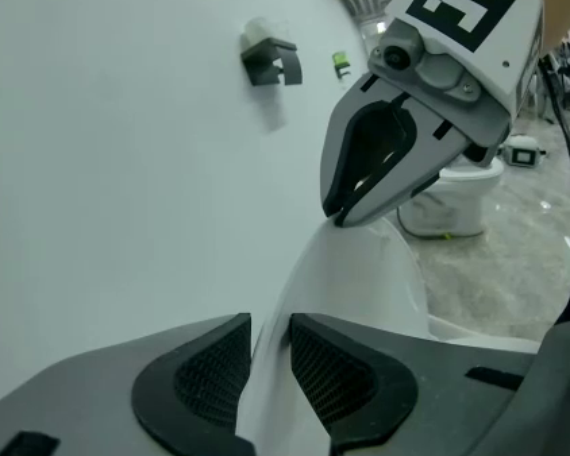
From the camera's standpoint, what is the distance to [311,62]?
2.935ft

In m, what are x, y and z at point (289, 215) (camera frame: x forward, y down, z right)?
(0.676, -0.043, 0.016)

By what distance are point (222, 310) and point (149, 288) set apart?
0.18 metres

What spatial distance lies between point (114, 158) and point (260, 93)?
0.47 metres

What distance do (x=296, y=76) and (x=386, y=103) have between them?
562 millimetres

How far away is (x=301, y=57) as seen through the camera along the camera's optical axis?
2.612 feet

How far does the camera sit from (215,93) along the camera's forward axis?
0.40 metres

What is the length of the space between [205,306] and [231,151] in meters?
0.35

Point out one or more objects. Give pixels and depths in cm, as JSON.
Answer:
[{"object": "wall bracket", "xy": [274, 65], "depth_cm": 47.7}]

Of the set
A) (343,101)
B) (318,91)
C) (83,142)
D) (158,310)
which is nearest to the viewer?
(343,101)

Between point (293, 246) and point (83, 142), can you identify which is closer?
point (83, 142)

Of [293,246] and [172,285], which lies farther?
[293,246]

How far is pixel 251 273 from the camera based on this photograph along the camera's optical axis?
1.689 feet

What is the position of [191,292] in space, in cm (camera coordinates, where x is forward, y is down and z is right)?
(36.5, 12.7, -18.0)

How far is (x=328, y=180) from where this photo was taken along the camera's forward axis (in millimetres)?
152

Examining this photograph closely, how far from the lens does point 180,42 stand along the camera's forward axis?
302mm

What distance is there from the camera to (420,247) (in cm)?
112.7

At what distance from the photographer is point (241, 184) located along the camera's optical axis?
1.581ft
